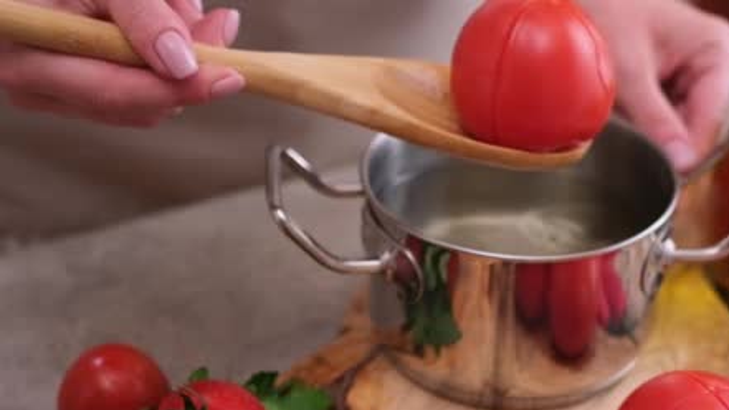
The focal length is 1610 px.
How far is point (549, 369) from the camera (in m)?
0.69
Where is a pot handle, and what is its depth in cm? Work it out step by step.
Position in the image: (306, 238)
Edge pixels: (266, 164), (392, 278)
Size in pixels = √((392 - 266)² + (278 - 164)²) = 170 px
Physical size ≈ 7.1 cm
Distance = focal length × physical size / size in pixels = 1610 × 7.1 / 170 = 67.2 cm
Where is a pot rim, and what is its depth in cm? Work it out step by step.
Position in the image: (523, 258)
Edge pixels: (367, 205), (675, 209)
Size in pixels = √((675 - 367)² + (209 - 205)²) = 308 px
Physical size ≈ 13.0 cm
Distance = focal length × physical size / size in pixels = 1610 × 13.0 / 308 = 68.0 cm
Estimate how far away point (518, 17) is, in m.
0.63
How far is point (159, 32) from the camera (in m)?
0.61
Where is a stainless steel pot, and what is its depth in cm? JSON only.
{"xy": [514, 263], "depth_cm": 64.6}
